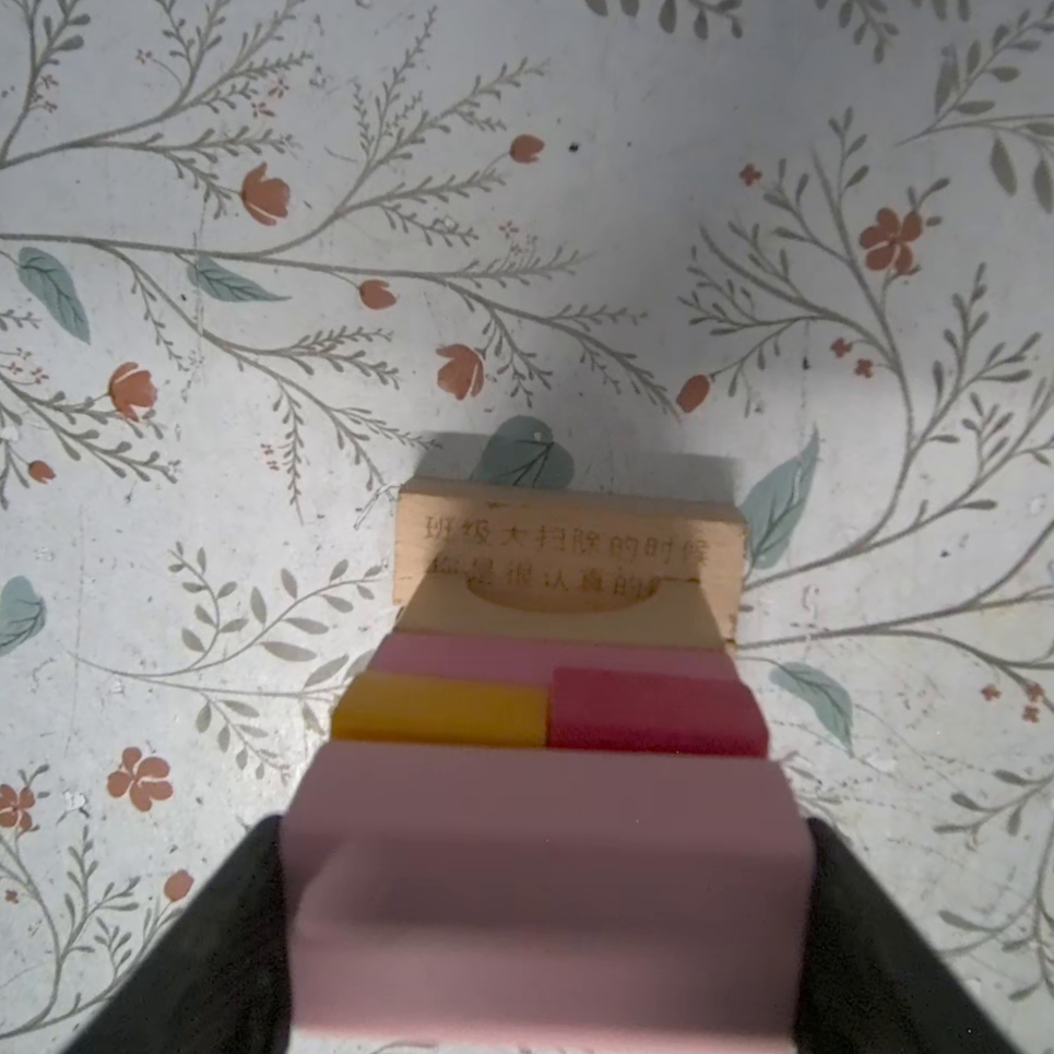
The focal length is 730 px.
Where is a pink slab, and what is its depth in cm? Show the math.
Pixel: (552, 899)
Endpoints: (286, 886), (806, 909)
Size in the image = √((806 − 286)² + (909 − 886)²) = 521 px
True size ≈ 5.8 cm
Distance from the camera = focal length × true size / size in the image = 730 × 5.8 / 521 = 8.1 cm
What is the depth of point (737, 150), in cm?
15.6
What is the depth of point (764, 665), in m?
0.174
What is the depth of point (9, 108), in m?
0.163
